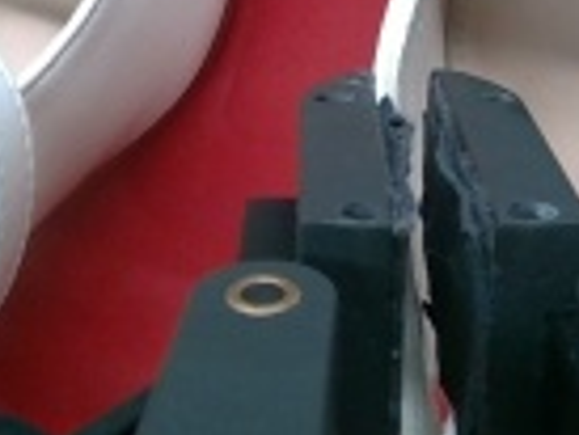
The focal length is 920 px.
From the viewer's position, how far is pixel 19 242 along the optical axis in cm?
14.3

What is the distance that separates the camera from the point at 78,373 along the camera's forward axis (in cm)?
19.8

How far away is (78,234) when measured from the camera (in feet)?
0.652

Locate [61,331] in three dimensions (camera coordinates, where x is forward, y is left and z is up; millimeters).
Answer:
(199, 48, -23)

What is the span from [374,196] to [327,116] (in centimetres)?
2.0

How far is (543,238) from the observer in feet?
0.253

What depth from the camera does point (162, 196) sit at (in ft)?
0.624

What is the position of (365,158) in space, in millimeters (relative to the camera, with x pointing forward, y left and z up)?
(90, -7, 6)

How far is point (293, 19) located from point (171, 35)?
2.8 cm

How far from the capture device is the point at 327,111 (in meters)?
0.102

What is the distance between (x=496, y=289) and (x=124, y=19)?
0.315 feet

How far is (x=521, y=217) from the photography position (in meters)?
0.080

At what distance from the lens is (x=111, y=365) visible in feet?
0.639

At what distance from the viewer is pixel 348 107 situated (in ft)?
0.338

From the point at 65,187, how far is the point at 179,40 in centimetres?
3.4

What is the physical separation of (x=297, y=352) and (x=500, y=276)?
0.021m

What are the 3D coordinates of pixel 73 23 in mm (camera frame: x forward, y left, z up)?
(146, 34, 31)

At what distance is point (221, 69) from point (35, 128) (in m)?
0.049
